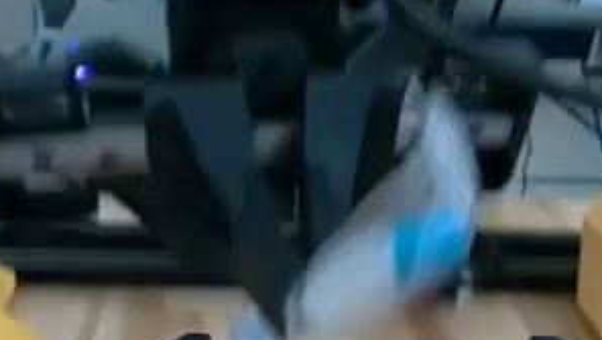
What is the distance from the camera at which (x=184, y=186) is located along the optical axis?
0.200 metres

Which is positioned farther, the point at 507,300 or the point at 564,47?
the point at 564,47

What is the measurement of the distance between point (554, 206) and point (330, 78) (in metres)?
0.530

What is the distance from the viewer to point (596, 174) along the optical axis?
3167 millimetres

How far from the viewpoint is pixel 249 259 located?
0.171 meters

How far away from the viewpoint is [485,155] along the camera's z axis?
0.802ft

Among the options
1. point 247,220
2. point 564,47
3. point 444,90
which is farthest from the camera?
point 564,47

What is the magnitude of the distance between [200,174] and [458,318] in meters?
0.347

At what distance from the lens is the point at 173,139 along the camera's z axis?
0.195 meters

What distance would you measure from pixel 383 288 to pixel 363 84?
0.374 ft

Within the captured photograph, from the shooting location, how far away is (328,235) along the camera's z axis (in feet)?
0.555

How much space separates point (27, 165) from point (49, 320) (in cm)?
28.9

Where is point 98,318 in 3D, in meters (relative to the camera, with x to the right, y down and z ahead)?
(-0.145, 0.107, 0.465)

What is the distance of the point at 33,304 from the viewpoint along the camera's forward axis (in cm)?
47.7

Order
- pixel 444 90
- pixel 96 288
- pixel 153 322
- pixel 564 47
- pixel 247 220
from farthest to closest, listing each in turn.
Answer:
pixel 564 47, pixel 96 288, pixel 153 322, pixel 444 90, pixel 247 220

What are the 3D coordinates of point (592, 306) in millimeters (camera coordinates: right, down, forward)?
(213, 100, 471)

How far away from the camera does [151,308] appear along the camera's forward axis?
0.481 metres

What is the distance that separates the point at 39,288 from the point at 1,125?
33.2 cm

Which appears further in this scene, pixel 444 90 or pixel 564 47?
pixel 564 47

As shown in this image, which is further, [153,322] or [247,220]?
[153,322]

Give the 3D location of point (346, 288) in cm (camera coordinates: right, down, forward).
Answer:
(0.7, 1.9, 10.2)

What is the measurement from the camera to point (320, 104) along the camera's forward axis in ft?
0.645

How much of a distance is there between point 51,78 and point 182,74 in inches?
1.51
